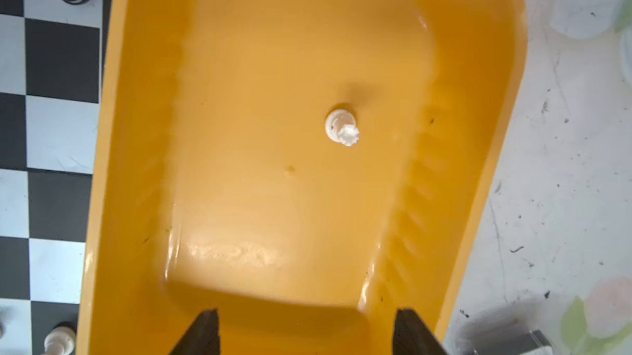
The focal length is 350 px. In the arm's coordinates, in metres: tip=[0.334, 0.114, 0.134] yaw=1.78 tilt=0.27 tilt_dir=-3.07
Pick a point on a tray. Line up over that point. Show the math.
Tray: pixel (161, 102)
Going straight down, the gripper lands at: (295, 178)
Error right in the image ≈ -0.068 m
Error up in the image ≈ 0.045 m
Image right, in the arm's axes = (cos(yaw), sin(yaw)) = (cos(1.78), sin(1.78)) = (-0.208, 0.978)
Image up, in the arm's axes = (-sin(yaw), cos(yaw)) = (-0.978, -0.208)
Move = error right × image right + error up × image up = -0.068 × (-0.208, 0.978) + 0.045 × (-0.978, -0.208) = (-0.030, -0.076) m
Target = tip + move = (0.334, 0.114) + (-0.030, -0.076) = (0.304, 0.038) m
Length of the move = √((-0.030)² + (-0.076)²) = 0.082 m
Lined up before moving (within 0.02 m)? 0.082 ≥ 0.02, so no
